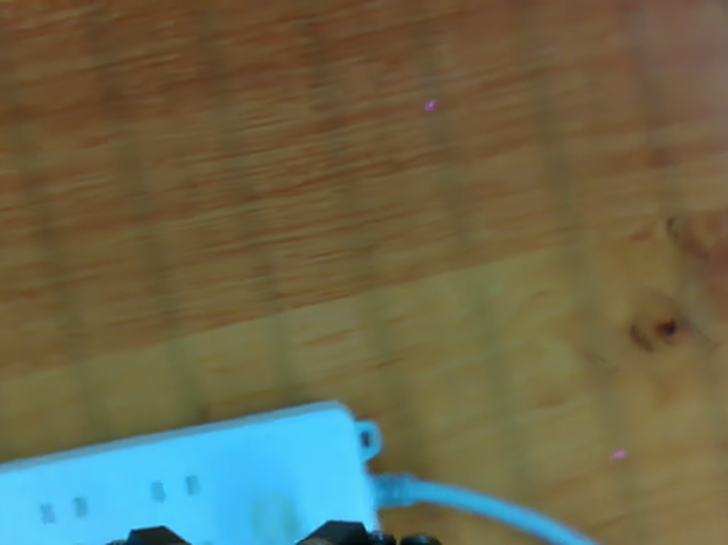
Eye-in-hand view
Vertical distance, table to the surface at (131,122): 0.0 cm
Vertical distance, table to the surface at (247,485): 2.8 cm
